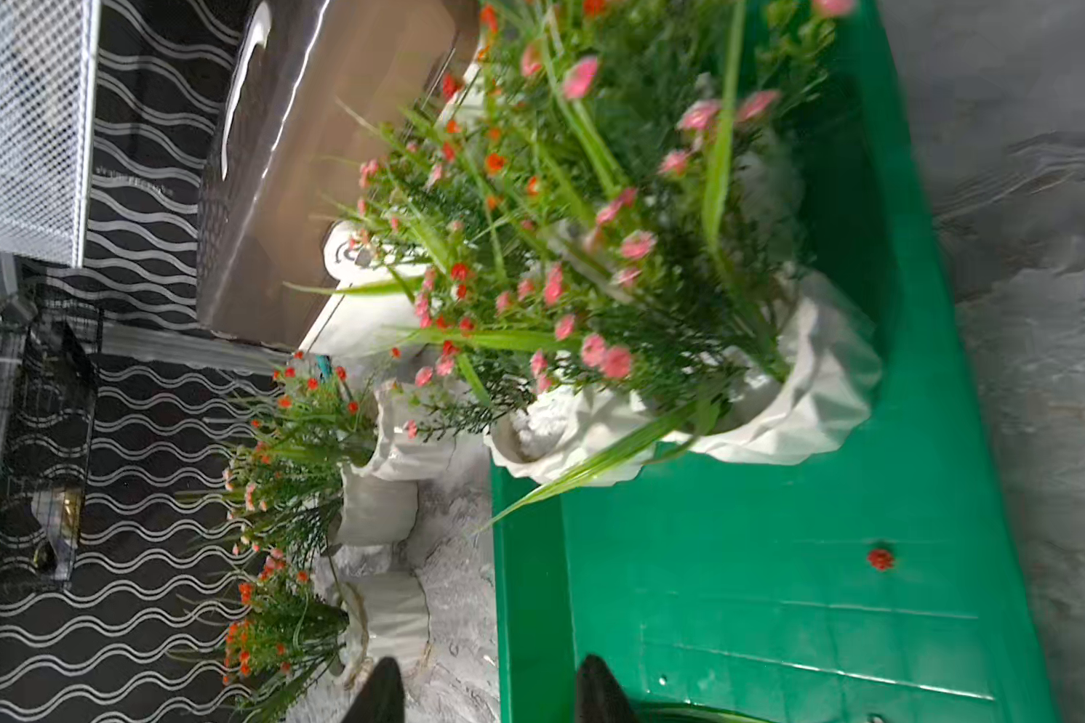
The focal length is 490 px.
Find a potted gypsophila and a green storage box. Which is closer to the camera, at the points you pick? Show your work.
Potted gypsophila: at (593, 201), depth ~ 18.2 cm
Green storage box: at (699, 573), depth ~ 28.1 cm
Comparison: 18.2 < 28.1
Closer: potted gypsophila
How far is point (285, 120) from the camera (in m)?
0.30
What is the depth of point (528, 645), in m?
0.32
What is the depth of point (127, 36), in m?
0.44
